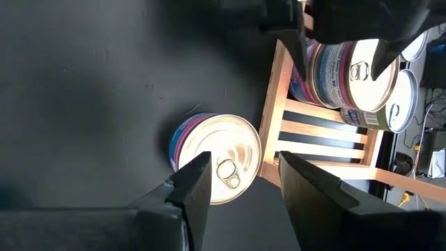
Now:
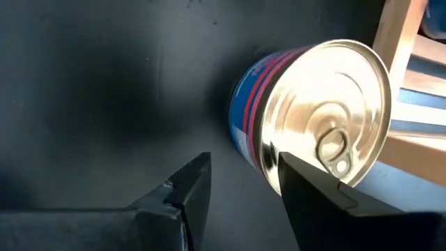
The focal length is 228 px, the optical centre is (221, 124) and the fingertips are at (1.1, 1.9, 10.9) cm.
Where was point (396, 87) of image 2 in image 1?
[276, 131]
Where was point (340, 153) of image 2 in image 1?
[232, 174]
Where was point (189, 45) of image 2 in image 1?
[144, 111]
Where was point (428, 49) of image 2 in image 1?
[300, 107]
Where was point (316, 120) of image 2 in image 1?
[216, 154]
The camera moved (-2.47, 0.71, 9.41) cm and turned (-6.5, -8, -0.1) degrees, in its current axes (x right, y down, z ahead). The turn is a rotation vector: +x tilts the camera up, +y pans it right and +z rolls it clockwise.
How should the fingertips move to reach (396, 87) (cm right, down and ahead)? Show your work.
Same point in image 1: (276, 131)
Lens distortion: small
Corrected for the turn = (276, 131) rotated by (6.5, 8, 0.1) degrees = (311, 105)
Disparity in x = 311 − 396 = -85 px
Pixels from centre = 311 − 221 = 90 px
Depth = (focal length × move right − pixels from centre × move ahead) / disparity = (228 × (-2.47) − 90 × 9.41) / (-85) = (-563.16 − 846.9) / (-85) = -1410.06 / (-85) = 16.6 cm
Right of the camera ≈ 12.9 cm
Down from the camera ≈ -2.8 cm
Offset = (right, down, depth) − fingertips = (12.9, -2.8, 16.6) − (1.1, 1.9, 10.9) = (11.8, -4.7, 5.7) cm
If I closed now, would that point be between the fingertips? no
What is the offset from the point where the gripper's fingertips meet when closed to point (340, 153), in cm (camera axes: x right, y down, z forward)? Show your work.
Same point in image 1: (232, 174)
Lens distortion: small
Corrected for the turn = (232, 174) rotated by (6.5, 8, 0.1) degrees = (264, 148)
Disparity in x = 264 − 340 = -76 px
Pixels from centre = 264 − 221 = 43 px
Depth = (focal length × move right − pixels from centre × move ahead) / disparity = (228 × (-2.47) − 43 × 9.41) / (-76) = (-563.16 − 404.63) / (-76) = -967.79 / (-76) = 12.7 cm
Right of the camera = (x − centre x) × depth / focal length = (340 − 221) × 12.7 / 228 = 6.6 cm
Down from the camera = (y − centre y) × depth / focal length = (153 − 124) × 12.7 / 228 = 1.6 cm
Offset = (right, down, depth) − fingertips = (6.6, 1.6, 12.7) − (1.1, 1.9, 10.9) = (5.5, -0.3, 1.8) cm
If I closed now, would that point be between the fingertips? no
